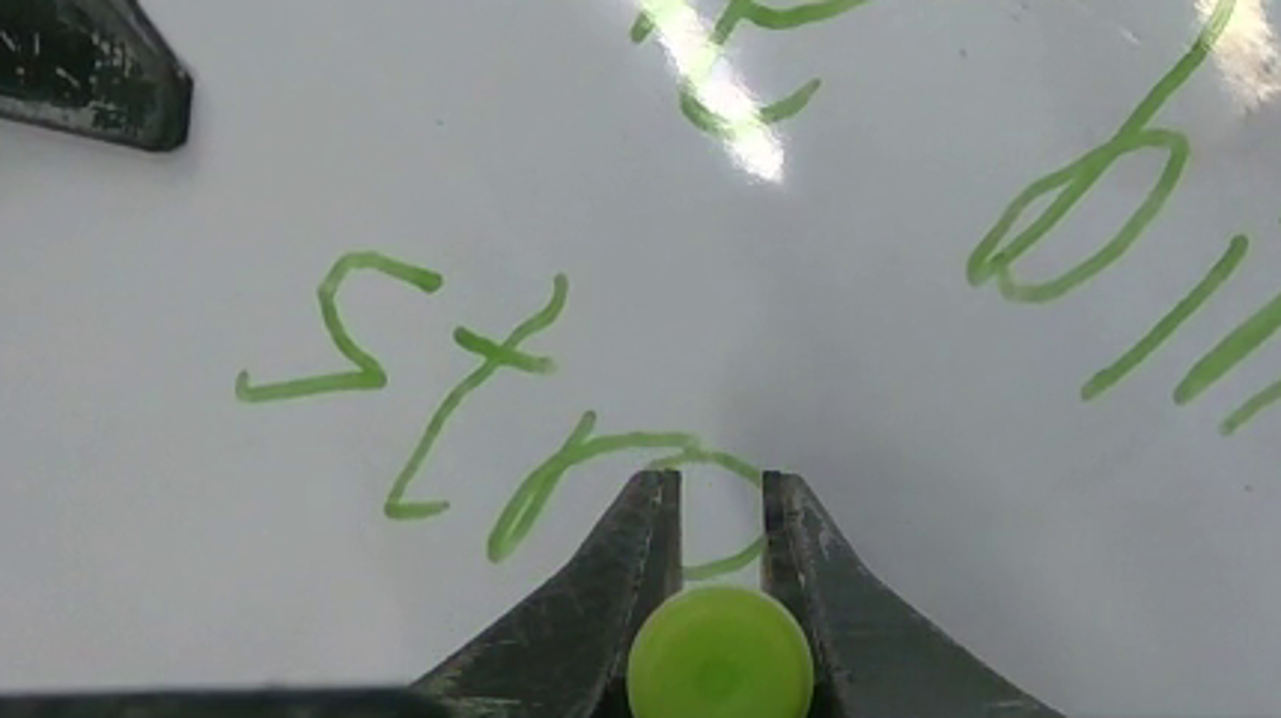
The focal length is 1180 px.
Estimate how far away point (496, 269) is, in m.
0.181
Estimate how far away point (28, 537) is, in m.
0.208
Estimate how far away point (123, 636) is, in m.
0.207
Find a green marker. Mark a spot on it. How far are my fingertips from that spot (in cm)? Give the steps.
Where the fingertips would meet: pixel (724, 499), depth: about 14.9 cm
Green marker: pixel (719, 677), depth: about 8.3 cm
Forward = object depth - fingertip depth = 8.3 - 14.9 = -6.6 cm
Right of the fingertips: about 0.0 cm
Down from the fingertips: about 0.5 cm
Distance = sqrt(forward^2 + right^2 + down^2) = sqrt((-6.6)^2 + 0.0^2 + 0.5^2) = 6.6 cm
